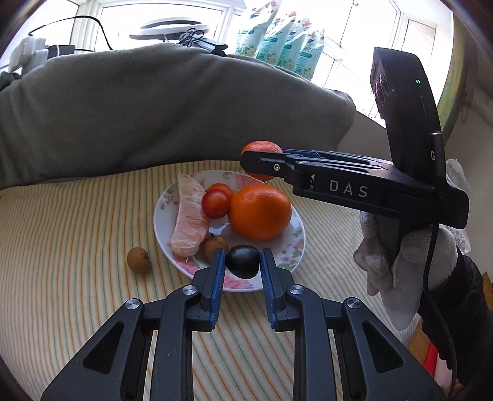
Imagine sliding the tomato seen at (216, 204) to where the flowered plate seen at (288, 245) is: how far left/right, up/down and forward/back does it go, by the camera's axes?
right by 81 millimeters, down by 49 millimeters, forward by 20 millimeters
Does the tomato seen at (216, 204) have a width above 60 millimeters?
no
